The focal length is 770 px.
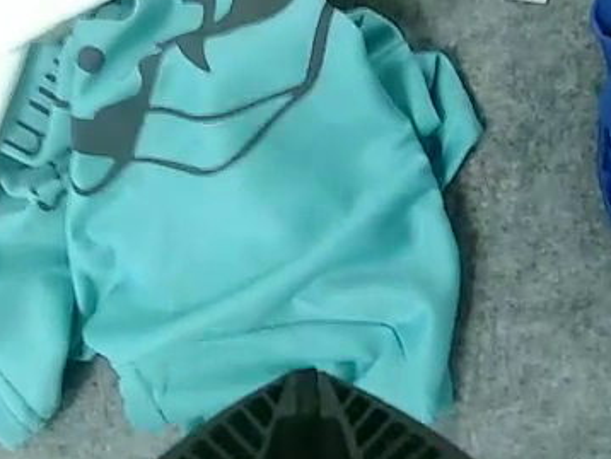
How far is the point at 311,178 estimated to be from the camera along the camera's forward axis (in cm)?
26.3

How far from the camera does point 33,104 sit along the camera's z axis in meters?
0.291

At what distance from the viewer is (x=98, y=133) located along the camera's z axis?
10.54 inches

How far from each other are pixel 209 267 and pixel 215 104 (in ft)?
0.192

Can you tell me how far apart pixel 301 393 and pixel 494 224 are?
0.170m

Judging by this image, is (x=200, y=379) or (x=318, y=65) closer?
(x=318, y=65)

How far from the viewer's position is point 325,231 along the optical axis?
264mm

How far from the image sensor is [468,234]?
11.02 inches

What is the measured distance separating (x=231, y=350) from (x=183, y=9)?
12.0 cm

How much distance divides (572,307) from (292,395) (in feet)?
0.569

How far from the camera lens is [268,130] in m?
0.257

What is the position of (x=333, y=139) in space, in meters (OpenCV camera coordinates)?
(0.010, -0.030, 0.259)

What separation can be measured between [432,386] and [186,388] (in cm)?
8.7

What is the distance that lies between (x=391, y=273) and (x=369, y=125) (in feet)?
0.167

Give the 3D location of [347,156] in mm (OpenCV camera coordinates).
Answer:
(14, -25, 262)

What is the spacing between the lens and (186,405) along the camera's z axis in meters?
0.278

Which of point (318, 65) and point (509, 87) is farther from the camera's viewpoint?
point (509, 87)

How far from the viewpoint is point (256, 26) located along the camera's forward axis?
0.257 metres

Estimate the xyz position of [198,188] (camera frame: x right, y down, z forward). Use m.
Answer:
(-0.037, -0.014, 0.270)

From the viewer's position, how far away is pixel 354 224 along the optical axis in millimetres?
262
